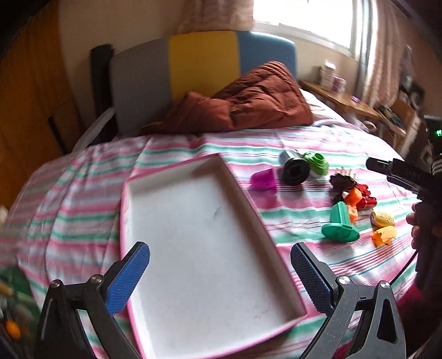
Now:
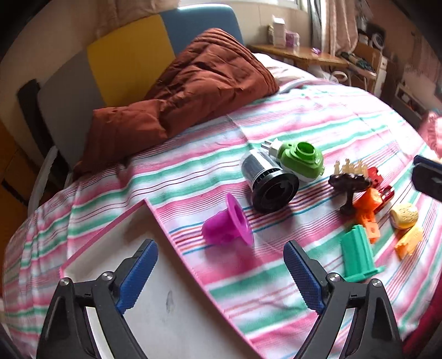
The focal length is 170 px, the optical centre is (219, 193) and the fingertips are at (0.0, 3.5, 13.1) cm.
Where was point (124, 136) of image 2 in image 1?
[205, 117]
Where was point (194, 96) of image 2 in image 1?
[257, 109]
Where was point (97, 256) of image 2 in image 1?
[162, 181]
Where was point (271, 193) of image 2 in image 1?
[293, 172]
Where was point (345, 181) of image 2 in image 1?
[338, 178]
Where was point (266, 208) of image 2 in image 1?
[288, 179]
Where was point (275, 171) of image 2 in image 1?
[298, 159]
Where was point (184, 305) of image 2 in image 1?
[226, 217]
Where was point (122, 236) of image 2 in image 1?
[191, 172]
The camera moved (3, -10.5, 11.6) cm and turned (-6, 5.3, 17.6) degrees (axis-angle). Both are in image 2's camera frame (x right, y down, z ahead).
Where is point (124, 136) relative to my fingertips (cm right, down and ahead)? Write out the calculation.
In image 1: (205, 117)
Lens distortion: too large to triangulate
Depth ≈ 24.2 cm
Right of the camera ≈ -16.0 cm
Down from the camera ≈ -9.5 cm
Offset = (right, down, depth) - fingertips = (-16.0, -9.5, 24.2) - (0.0, 3.5, 13.1) = (-16.0, -13.0, 11.1) cm
If I closed now, would that point be between the fingertips? no
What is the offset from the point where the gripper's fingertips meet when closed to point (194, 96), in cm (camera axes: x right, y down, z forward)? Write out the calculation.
In image 1: (257, 109)
Lens distortion: too large to triangulate
Depth ≈ 26.9 cm
Right of the camera ≈ -4.6 cm
Down from the camera ≈ -17.5 cm
Offset = (right, down, depth) - fingertips = (-4.6, -17.5, 26.9) - (0.0, 3.5, 13.1) = (-4.6, -21.0, 13.8) cm
If I closed now, would that point be between the fingertips? no
